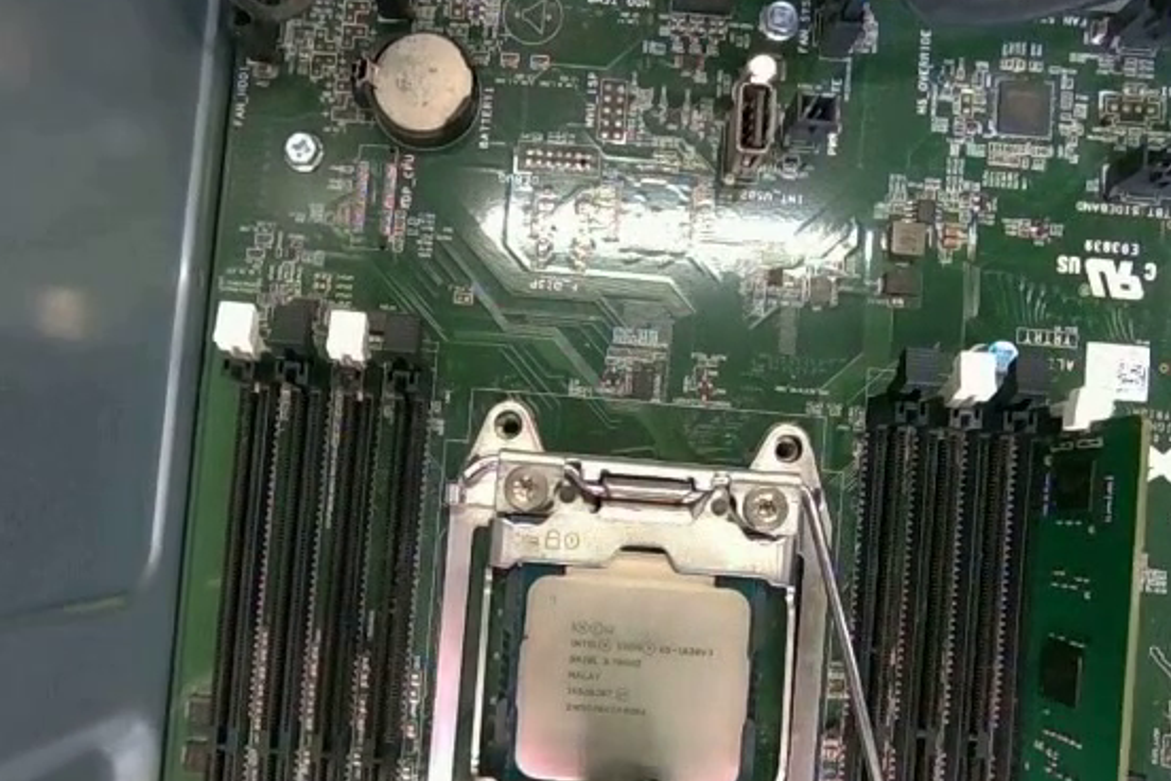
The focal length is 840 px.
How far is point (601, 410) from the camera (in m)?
0.170
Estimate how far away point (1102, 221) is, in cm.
17.2
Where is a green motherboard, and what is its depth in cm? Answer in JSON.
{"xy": [595, 202], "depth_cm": 17.2}
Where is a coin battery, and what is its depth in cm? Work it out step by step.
Pixel: (418, 83)
Endpoints: (390, 42), (455, 140)
Apparent size = √((455 − 390)² + (140 − 42)²) = 118 px
Real size ≈ 2.3 cm
Depth = focal length × real size ÷ apparent size = 840 × 2.3 ÷ 118 = 16.4 cm
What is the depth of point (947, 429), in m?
0.163
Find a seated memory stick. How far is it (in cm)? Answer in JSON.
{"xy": [1080, 671], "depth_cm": 14.7}
